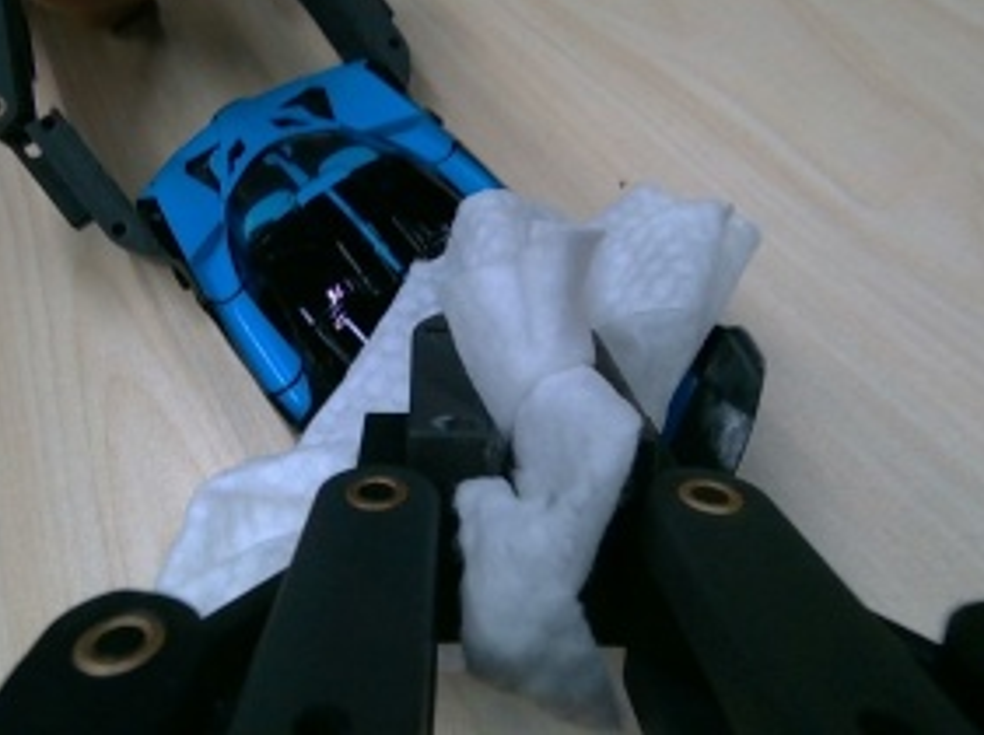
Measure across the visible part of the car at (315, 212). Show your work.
Real size ≈ 6.4 cm
Endpoints: (210, 318), (418, 110)
Apparent size = √((418 − 210)² + (318 − 110)²) = 294 px
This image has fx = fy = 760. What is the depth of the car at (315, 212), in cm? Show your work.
Distance = focal length × real size ÷ apparent size = 760 × 6.4 ÷ 294 = 16.5 cm
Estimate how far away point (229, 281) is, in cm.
15.3
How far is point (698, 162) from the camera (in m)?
0.177
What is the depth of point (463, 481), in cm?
7.8
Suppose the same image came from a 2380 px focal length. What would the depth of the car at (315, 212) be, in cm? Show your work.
Distance = focal length × real size ÷ apparent size = 2380 × 6.4 ÷ 294 = 51.8 cm
